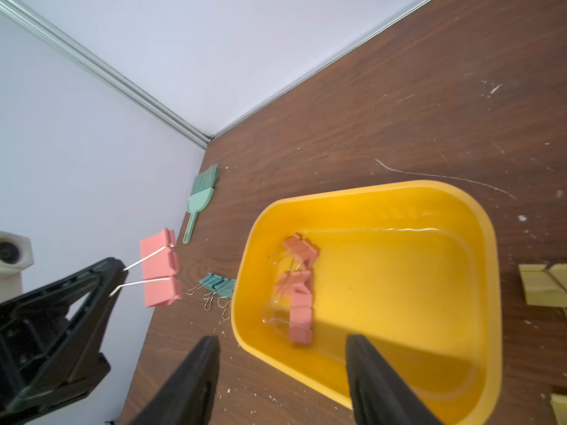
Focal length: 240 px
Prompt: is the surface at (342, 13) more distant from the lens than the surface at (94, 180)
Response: no

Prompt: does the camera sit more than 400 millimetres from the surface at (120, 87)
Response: yes

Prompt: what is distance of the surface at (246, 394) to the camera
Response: 303 millimetres

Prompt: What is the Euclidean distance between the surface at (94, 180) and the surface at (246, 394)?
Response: 572 millimetres

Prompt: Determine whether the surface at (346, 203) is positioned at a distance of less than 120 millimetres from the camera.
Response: no

